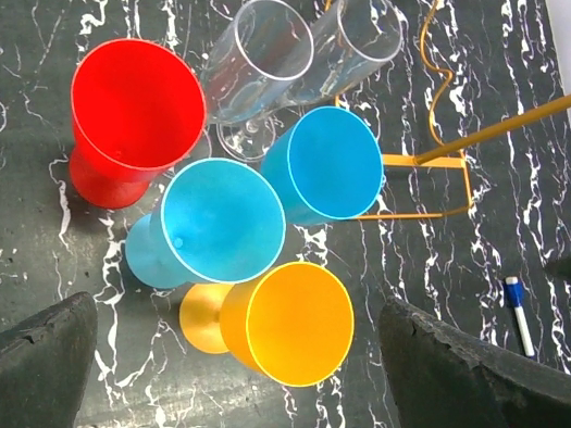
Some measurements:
From the camera's view, does putting your hand on the left side of the red cup at (x=135, y=91) and pushing move the red cup at (x=135, y=91) toward the yellow cup at (x=276, y=319)?
A) yes
B) no
A) yes
Suppose the red cup at (x=135, y=91) stays put and the yellow cup at (x=276, y=319) gets nudged away from it. Seen from the camera, does the yellow cup at (x=276, y=319) slide left or right?
A) left
B) right
B) right
Suppose the image is mirrored top-to-bottom; is the red cup at (x=135, y=91) then positioned lower in it than the yellow cup at (x=276, y=319)?
A) yes
B) no
A) yes
